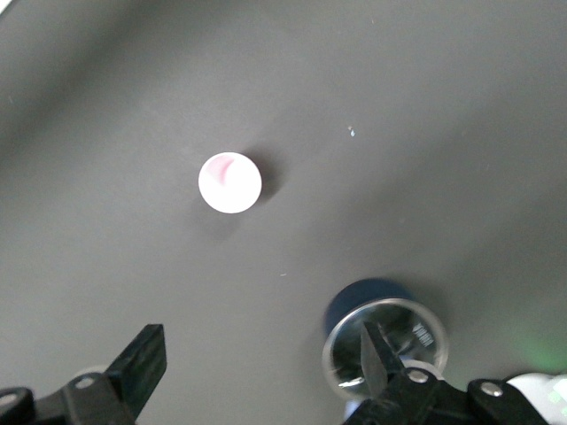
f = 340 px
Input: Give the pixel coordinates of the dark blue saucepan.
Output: (353, 299)
